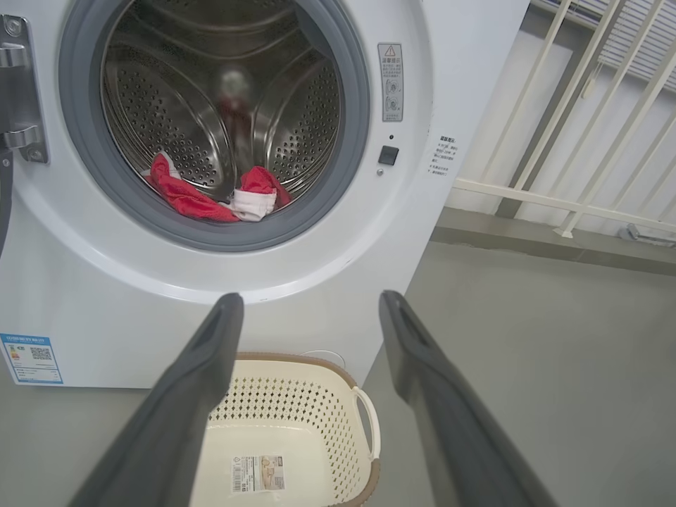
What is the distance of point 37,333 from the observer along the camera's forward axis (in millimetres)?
455

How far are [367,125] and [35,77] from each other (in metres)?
0.35

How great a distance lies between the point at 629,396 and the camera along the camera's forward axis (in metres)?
0.89

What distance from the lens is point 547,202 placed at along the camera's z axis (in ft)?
4.78

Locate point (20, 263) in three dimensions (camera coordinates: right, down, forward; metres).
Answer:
(-0.397, 0.013, 0.390)

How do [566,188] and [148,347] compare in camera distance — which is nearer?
[148,347]

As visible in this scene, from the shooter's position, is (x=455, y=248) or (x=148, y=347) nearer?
(x=148, y=347)

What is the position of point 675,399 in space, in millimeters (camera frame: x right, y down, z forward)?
(878, 380, 925)

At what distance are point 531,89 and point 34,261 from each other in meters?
1.57

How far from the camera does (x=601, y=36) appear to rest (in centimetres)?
115.9

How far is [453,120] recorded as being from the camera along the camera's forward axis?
16.18 inches

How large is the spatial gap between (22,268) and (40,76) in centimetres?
24.1

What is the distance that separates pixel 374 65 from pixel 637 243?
6.083 ft

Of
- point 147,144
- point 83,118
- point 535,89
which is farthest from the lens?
point 535,89

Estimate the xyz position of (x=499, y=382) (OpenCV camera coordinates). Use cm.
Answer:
(37.2, 29.9, 82.6)

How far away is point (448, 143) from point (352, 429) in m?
0.42

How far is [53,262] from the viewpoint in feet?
1.31

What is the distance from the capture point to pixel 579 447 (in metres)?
0.72

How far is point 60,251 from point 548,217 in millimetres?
1727

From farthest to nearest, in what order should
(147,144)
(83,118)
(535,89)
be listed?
(535,89)
(147,144)
(83,118)

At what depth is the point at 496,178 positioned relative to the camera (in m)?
1.53

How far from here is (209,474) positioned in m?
0.49

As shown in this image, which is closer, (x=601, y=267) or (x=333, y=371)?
(x=333, y=371)
